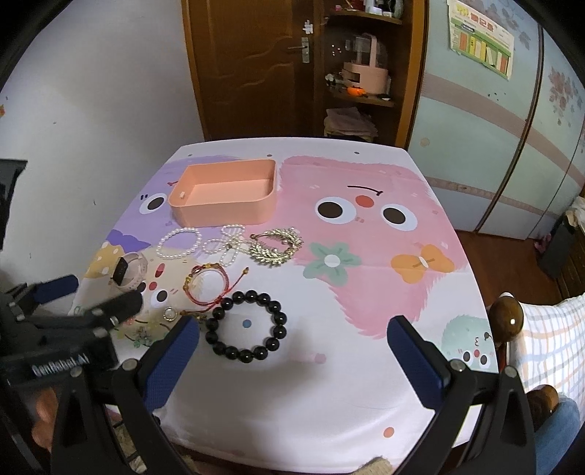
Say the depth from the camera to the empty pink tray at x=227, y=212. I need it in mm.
313 mm.
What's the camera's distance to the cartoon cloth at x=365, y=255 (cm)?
29.4 cm.
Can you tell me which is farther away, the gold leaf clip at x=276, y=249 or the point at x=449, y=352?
The gold leaf clip at x=276, y=249.
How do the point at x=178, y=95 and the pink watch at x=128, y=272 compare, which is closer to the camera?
The pink watch at x=128, y=272.
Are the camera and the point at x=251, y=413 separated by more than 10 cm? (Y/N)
Y.
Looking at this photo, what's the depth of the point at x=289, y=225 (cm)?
33.4 cm.
